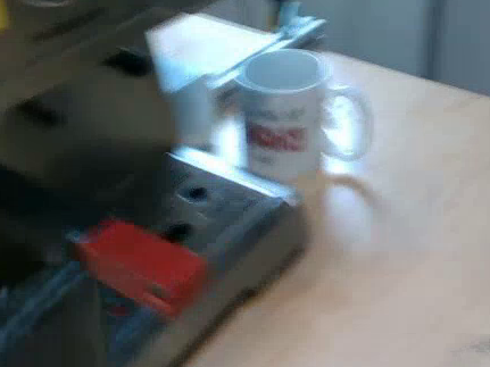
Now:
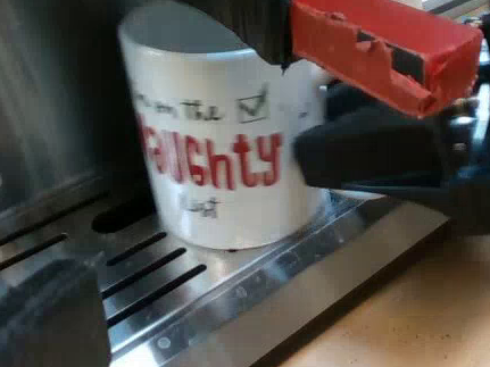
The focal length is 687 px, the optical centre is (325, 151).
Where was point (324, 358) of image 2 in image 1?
out of view
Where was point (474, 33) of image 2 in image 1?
[199, 263]
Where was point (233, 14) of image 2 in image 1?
[44, 245]
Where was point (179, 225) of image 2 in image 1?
hidden
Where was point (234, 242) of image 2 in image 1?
hidden
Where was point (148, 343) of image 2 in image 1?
out of view
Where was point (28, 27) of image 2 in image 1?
out of view
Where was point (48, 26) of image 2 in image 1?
out of view
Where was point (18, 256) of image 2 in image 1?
out of view
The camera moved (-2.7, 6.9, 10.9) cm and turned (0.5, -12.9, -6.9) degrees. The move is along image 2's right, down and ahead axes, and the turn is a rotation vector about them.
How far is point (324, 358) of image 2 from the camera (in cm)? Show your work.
Same point in image 1: out of view, so can't triangulate
Depth by eye ≈ 32.2 cm
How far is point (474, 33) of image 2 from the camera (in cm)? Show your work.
Same point in image 1: (199, 263)
Lens distortion: small
Corrected for the turn = (199, 263) rotated by (-0.5, 12.9, 6.9) degrees = (342, 261)
Shift in y = 261 - 33 = 228 px
Pixels from centre = 261 - 151 = 110 px
Depth = (focal length × move down - pixels from centre × move ahead) / shift = (687 × 6.9 - 110 × 10.9) / 228 = (4740.3 - 1199) / 228 = 3541.3 / 228 = 15.5 cm
